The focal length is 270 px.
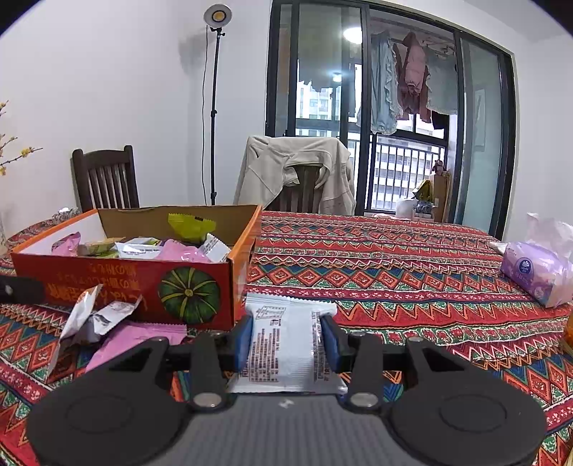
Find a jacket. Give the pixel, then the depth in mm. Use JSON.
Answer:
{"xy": [263, 168], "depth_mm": 1141}

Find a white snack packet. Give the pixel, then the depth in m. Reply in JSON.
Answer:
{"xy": [286, 344], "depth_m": 0.124}

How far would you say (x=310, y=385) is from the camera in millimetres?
110

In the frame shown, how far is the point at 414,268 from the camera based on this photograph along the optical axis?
37.4 cm

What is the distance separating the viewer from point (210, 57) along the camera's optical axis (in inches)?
53.87

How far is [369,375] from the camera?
67 mm

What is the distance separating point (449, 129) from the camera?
300.3 centimetres

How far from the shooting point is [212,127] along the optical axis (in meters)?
1.55

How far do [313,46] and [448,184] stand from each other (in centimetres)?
268.4

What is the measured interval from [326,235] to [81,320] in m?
0.43

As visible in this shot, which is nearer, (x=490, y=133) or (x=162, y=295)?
(x=162, y=295)

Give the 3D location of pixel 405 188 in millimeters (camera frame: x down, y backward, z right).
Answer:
(-1039, -3543, 1735)

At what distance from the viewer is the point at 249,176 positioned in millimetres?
1155

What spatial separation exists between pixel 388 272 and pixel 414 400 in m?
0.33

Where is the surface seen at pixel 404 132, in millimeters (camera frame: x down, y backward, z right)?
(-1766, -3180, 1639)

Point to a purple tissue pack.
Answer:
(534, 272)

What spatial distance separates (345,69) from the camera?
5.484ft

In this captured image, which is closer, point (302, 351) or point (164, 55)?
point (302, 351)

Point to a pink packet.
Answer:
[135, 337]

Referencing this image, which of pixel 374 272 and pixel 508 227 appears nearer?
pixel 374 272

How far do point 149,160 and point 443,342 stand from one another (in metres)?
1.56
